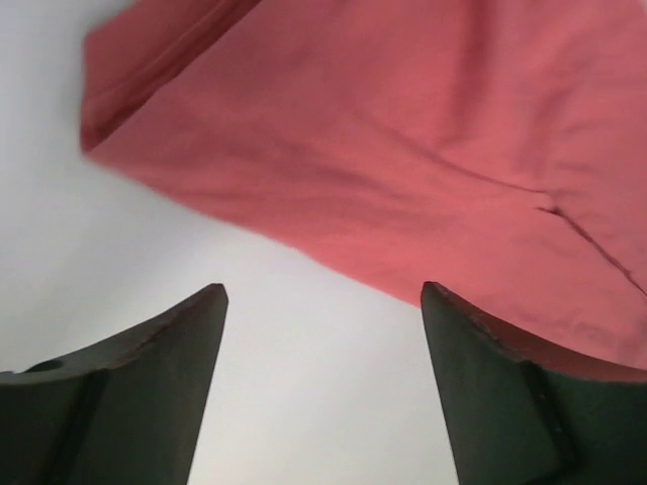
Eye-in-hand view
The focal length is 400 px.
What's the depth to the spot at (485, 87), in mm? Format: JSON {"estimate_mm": 220}
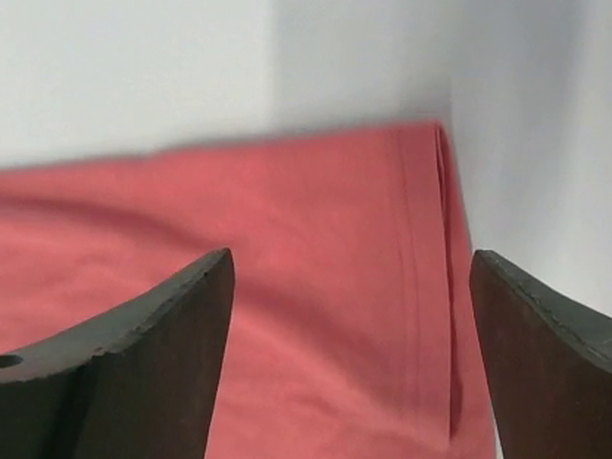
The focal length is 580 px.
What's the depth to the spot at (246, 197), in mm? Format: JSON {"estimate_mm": 277}
